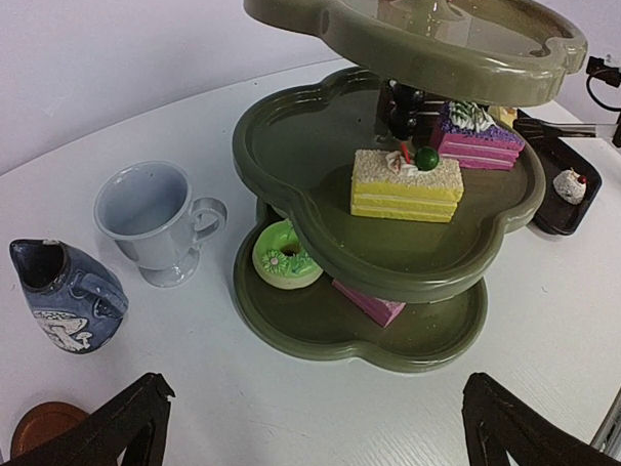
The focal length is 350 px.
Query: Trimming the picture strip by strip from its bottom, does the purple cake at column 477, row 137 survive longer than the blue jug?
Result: yes
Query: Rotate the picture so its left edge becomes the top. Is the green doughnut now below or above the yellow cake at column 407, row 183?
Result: above
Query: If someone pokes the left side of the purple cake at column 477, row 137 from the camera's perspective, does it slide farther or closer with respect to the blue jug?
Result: farther
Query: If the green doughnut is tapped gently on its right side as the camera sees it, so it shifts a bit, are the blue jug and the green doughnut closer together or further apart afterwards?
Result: closer together
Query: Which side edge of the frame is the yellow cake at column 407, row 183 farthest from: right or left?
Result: left
